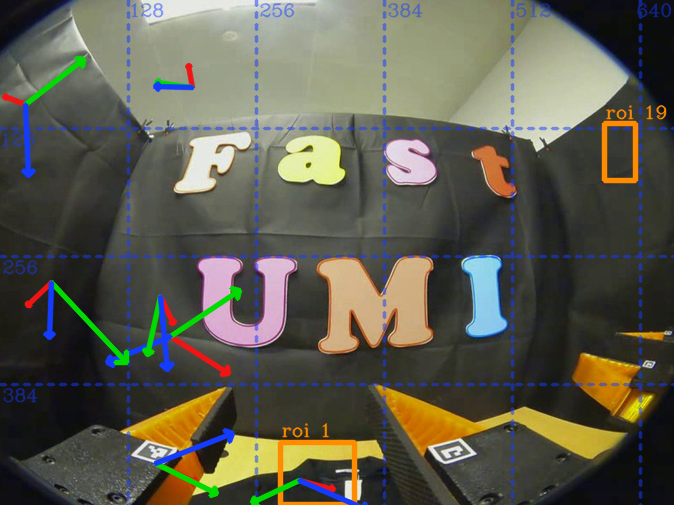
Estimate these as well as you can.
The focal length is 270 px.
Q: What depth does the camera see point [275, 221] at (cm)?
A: 76.0
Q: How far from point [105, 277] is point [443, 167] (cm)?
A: 126.0
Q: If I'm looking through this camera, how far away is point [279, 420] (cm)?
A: 57.3
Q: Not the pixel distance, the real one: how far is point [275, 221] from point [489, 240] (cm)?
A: 67.7
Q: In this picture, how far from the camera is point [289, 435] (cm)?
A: 55.9
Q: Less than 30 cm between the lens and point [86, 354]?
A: No
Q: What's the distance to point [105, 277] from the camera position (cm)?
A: 65.3
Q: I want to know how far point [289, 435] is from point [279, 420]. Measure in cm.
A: 5.9
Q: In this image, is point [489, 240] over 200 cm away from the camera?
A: No
